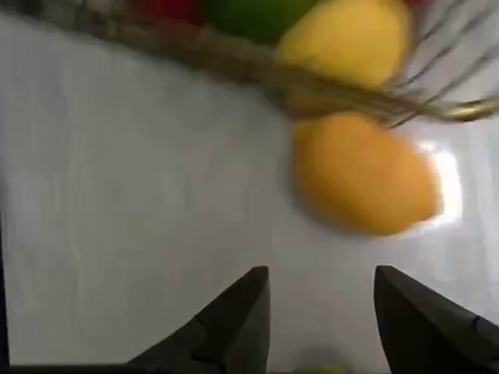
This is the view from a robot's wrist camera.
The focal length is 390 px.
wrist image vertical delta from the gripper axis to the yellow round fruit at [365, 175] (centimetres; count down as positive): -1.0
axial distance tip to the yellow round fruit at [365, 175] (centimetres): 8.5
the yellow round fruit at [365, 175] lateral side vs the fingertips: right
